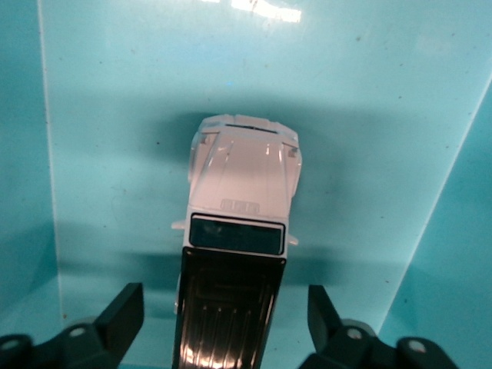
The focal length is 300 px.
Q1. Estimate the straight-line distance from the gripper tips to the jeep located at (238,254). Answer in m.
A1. 0.06 m

